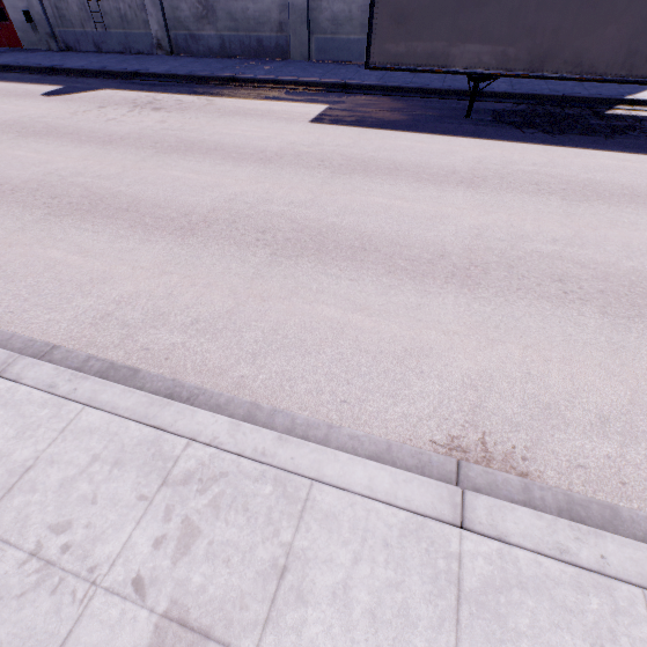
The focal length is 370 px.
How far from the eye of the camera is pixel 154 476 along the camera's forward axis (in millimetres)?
3245

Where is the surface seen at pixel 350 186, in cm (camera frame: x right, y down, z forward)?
(58, -307, 840)

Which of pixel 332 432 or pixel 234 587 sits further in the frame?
pixel 332 432

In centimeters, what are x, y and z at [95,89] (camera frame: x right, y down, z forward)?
(-976, -998, 1546)

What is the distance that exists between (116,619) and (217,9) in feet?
79.7

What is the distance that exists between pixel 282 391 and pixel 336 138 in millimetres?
9058

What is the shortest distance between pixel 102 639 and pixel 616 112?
58.1 feet

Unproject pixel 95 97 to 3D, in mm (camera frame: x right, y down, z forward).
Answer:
(-9118, -8997, 14433)

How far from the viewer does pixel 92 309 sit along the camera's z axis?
17.2 feet

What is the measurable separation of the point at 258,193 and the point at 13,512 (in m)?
6.88

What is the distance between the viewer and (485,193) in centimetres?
818

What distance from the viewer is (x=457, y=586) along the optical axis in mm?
2735

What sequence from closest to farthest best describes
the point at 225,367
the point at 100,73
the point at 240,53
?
the point at 225,367 → the point at 100,73 → the point at 240,53

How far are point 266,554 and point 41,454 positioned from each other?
235 cm

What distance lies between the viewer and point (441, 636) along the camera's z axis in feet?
8.28

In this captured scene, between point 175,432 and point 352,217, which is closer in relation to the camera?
point 175,432

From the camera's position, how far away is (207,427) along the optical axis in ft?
11.8

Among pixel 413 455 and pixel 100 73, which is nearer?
pixel 413 455

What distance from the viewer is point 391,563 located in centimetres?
282

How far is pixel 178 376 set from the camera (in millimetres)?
4397

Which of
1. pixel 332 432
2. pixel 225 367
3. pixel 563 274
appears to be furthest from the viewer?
pixel 563 274

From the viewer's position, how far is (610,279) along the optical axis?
597 centimetres

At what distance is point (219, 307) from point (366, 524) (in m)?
3.52
